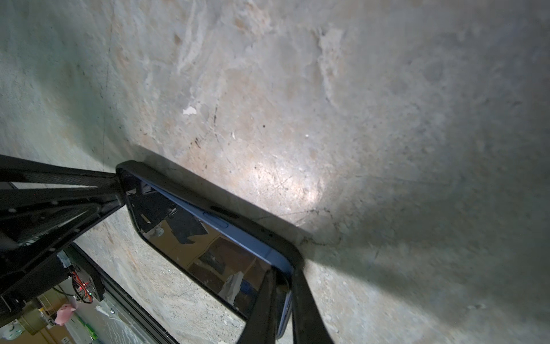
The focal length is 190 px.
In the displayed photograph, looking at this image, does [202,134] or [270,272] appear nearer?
[270,272]

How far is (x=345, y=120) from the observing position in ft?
0.243

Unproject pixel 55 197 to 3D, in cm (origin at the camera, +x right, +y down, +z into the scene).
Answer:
(-13.6, 1.5, 11.6)

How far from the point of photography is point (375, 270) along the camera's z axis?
88mm

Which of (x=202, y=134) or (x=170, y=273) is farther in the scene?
(x=170, y=273)

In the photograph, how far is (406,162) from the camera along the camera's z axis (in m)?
0.069

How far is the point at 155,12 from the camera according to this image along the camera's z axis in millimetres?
98

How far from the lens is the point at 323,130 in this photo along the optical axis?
7.9 centimetres

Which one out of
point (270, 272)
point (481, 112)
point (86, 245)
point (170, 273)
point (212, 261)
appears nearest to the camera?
point (481, 112)

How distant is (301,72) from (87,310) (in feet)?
2.380

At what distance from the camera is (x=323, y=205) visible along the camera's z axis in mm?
90

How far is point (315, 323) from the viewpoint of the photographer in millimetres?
61

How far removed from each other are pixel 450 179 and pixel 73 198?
19.7 centimetres

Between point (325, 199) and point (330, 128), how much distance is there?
0.099 feet

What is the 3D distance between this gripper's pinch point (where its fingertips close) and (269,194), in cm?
3.9

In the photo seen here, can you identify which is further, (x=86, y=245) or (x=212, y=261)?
(x=86, y=245)

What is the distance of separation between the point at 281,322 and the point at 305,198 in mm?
46

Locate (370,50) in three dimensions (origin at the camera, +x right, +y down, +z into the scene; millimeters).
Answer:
(29, -36, 64)

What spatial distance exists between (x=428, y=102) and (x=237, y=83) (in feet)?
0.246

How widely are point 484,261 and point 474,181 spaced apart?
0.095ft

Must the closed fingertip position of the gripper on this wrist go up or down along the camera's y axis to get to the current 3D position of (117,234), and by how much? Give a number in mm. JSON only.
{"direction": "down", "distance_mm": 20}

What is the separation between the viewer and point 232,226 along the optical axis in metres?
0.108

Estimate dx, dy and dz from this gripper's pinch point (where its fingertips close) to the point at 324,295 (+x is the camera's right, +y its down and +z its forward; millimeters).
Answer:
(24, 15, 13)

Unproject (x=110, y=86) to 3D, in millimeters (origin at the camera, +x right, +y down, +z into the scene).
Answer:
(-122, -55, 137)

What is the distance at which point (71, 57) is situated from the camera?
5.83 inches

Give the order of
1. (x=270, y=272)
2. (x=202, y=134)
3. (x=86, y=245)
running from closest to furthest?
(x=270, y=272), (x=202, y=134), (x=86, y=245)

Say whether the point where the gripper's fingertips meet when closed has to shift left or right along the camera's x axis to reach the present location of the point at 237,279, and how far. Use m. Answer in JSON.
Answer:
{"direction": "left", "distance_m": 0.028}
